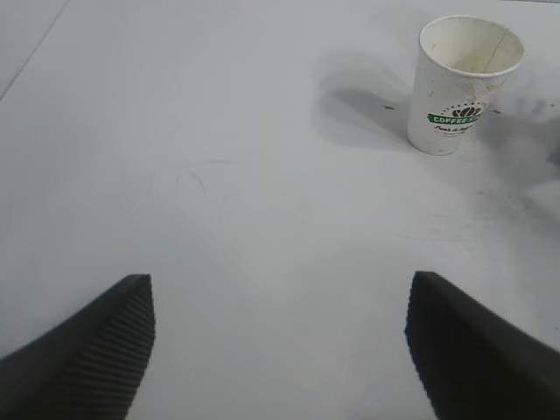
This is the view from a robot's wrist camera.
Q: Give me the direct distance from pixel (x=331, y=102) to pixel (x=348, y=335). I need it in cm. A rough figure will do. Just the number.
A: 27
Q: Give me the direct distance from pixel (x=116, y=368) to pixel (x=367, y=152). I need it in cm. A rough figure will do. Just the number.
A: 39
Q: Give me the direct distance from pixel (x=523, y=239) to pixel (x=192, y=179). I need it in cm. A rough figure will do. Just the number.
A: 31
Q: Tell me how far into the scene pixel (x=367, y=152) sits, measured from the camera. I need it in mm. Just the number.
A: 463
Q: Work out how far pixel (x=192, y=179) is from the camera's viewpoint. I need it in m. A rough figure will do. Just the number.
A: 0.44
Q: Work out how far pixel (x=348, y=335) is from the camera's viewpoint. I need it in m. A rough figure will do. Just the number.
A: 0.35
